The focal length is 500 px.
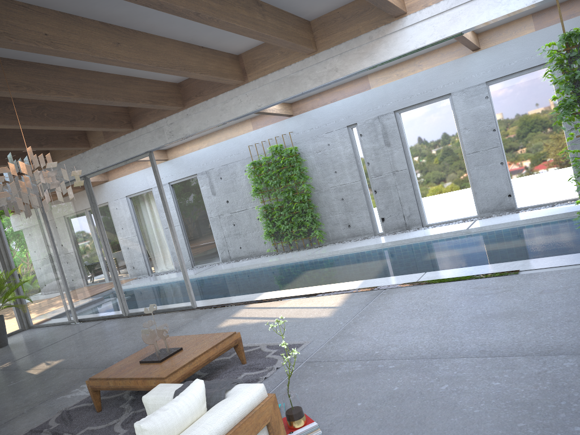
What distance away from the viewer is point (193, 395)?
113 inches

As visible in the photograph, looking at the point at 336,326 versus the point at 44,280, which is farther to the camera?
the point at 44,280

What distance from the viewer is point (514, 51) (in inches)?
352

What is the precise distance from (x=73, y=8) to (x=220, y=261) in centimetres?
947

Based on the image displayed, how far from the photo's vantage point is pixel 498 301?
4.94 metres

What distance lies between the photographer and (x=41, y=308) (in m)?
10.8

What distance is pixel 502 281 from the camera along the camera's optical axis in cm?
551

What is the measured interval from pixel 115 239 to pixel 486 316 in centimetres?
683

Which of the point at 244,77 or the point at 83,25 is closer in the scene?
the point at 83,25

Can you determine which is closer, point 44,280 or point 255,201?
point 44,280

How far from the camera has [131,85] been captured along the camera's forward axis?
6.75 meters

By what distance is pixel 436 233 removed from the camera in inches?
371

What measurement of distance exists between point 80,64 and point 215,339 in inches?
144

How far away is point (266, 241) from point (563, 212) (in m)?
6.56

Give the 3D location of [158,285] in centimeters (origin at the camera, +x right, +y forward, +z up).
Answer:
(-233, 887, -121)

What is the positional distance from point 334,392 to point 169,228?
5.28 metres

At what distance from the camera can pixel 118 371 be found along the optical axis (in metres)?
4.75

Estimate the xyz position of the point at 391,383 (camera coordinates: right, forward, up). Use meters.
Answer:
(0.77, 3.79, -1.25)

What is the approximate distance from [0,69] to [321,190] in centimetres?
734

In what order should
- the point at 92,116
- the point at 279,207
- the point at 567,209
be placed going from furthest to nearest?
the point at 279,207 → the point at 567,209 → the point at 92,116

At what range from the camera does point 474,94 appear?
30.9 ft

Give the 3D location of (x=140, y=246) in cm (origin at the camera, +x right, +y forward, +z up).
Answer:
(-265, 891, -52)

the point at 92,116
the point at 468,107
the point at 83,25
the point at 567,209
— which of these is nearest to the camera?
the point at 83,25
